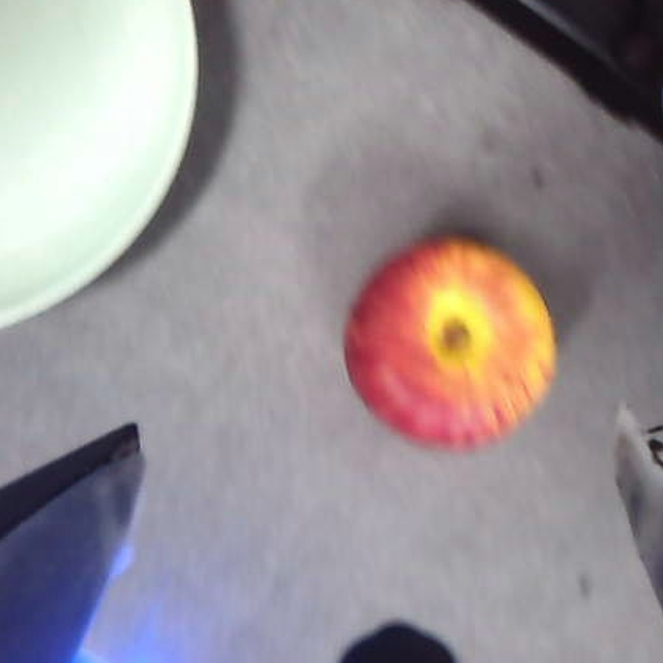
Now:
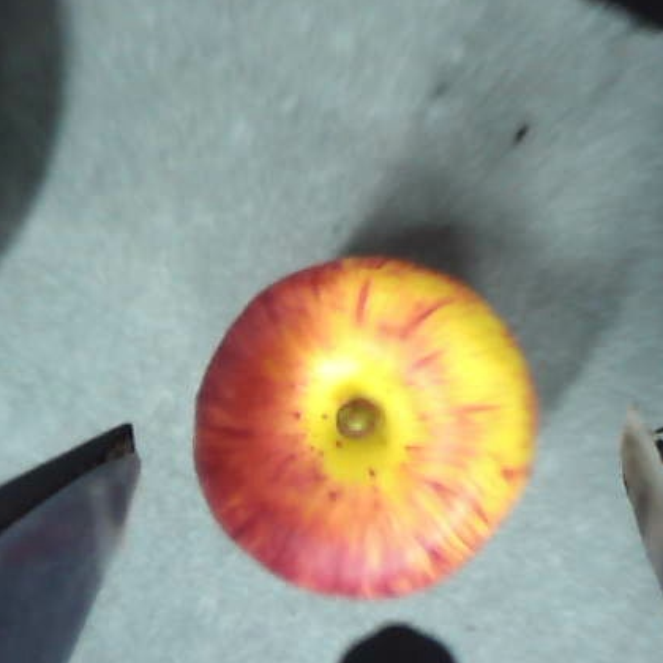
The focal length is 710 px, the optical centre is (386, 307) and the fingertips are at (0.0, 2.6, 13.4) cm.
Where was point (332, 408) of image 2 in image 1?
[443, 328]
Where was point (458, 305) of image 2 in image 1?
[517, 275]
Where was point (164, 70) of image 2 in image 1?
[307, 111]
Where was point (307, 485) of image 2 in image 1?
[428, 371]
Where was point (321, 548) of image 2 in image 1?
[434, 409]
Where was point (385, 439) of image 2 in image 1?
[472, 348]
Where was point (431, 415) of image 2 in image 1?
[502, 335]
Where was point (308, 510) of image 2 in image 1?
[428, 387]
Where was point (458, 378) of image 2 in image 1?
[517, 315]
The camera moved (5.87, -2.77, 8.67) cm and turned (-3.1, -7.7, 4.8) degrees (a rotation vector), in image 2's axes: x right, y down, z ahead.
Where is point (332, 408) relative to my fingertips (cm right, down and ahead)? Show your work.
Match in image 1: (443, 328)
Lens distortion: small
Corrected for the turn = (443, 328) rotated by (3.1, 7.7, -4.8) degrees = (541, 281)
Shift in x = 541 - 332 = 209 px
Pixels from centre = 541 - 386 = 155 px
Depth = (focal length × move right - pixels from centre × move ahead) / shift = (710 × 5.87 - 155 × 8.67) / 209 = (4167.7 - 1343.85) / 209 = 2823.85 / 209 = 13.5 cm
Right of the camera = (x - centre x) × depth / focal length = (332 - 386) × 13.5 / 710 = -1.0 cm
Down from the camera = (y - centre y) × depth / focal length = (408 - 307) × 13.5 / 710 = 1.9 cm
From the fingertips = (right, down, depth) - fingertips = (-1.0, 1.9, 13.5) - (0.0, 2.6, 13.4) = (-1.0, -0.7, 0.1) cm
Between the fingers? yes
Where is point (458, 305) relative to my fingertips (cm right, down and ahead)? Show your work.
Match in image 1: (517, 275)
Lens distortion: small
Corrected for the turn = (517, 275) rotated by (3.1, 7.7, -4.8) degrees = (615, 219)
Shift in x = 615 - 458 = 157 px
Pixels from centre = 615 - 386 = 229 px
Depth = (focal length × move right - pixels from centre × move ahead) / shift = (710 × 5.87 - 229 × 8.67) / 157 = (4167.7 - 1985.43) / 157 = 2182.27 / 157 = 13.9 cm
Right of the camera = (x - centre x) × depth / focal length = (458 - 386) × 13.9 / 710 = 1.4 cm
Down from the camera = (y - centre y) × depth / focal length = (305 - 307) × 13.9 / 710 = 0.0 cm
From the fingertips = (right, down, depth) - fingertips = (1.4, 0.0, 13.9) - (0.0, 2.6, 13.4) = (1.4, -2.6, 0.5) cm
Between the fingers? no
